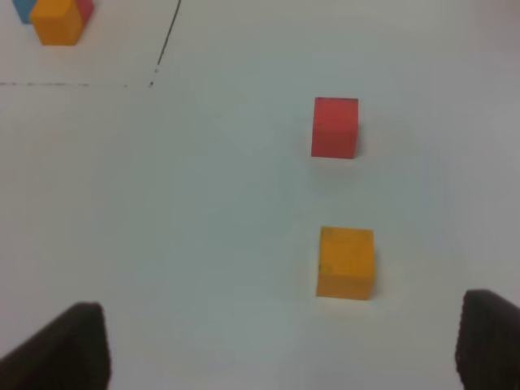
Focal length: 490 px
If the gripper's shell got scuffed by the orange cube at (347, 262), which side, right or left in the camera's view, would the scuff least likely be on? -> left
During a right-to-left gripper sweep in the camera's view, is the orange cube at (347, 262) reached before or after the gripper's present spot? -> before
